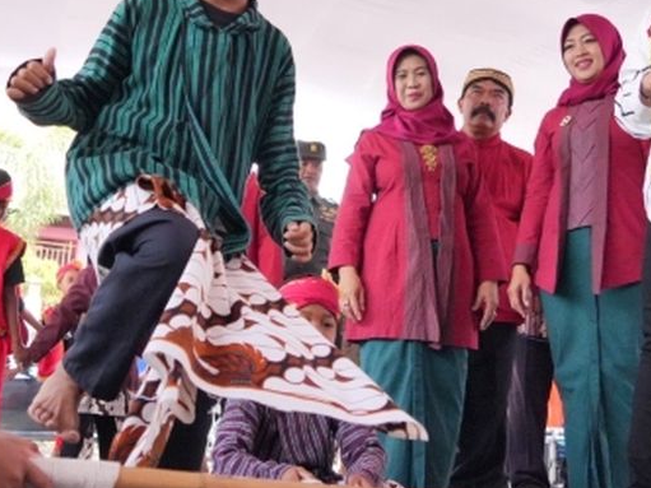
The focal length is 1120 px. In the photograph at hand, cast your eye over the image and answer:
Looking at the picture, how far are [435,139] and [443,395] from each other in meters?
0.89

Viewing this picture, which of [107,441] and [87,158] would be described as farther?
[107,441]

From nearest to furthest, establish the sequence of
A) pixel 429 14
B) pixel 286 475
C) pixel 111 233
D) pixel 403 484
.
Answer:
pixel 111 233 < pixel 286 475 < pixel 403 484 < pixel 429 14

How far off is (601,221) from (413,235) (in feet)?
2.00

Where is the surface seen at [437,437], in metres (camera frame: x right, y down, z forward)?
(0.35, 0.60, 3.53)

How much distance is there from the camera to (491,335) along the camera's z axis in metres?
4.05

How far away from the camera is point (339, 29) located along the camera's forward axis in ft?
26.6

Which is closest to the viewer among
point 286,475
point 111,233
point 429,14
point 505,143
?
point 111,233

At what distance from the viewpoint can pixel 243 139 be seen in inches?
92.7

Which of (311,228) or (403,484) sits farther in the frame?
(403,484)

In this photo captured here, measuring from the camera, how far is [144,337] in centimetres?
201

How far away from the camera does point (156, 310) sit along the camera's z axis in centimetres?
202

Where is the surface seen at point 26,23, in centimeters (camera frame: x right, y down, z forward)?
(-224, -165, 817)

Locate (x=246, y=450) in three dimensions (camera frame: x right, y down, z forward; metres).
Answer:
(-0.21, 0.54, 2.95)

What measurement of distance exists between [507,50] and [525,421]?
14.3ft

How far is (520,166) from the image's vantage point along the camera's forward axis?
4425 mm

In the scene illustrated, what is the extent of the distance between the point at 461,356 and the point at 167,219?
1.87m

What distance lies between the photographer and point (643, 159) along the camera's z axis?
3.53 meters

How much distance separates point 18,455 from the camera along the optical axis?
53.5 inches

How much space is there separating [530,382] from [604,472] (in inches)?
29.0

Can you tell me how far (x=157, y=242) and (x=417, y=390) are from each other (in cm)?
171

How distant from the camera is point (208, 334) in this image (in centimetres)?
210

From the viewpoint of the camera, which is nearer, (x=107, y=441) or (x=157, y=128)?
(x=157, y=128)
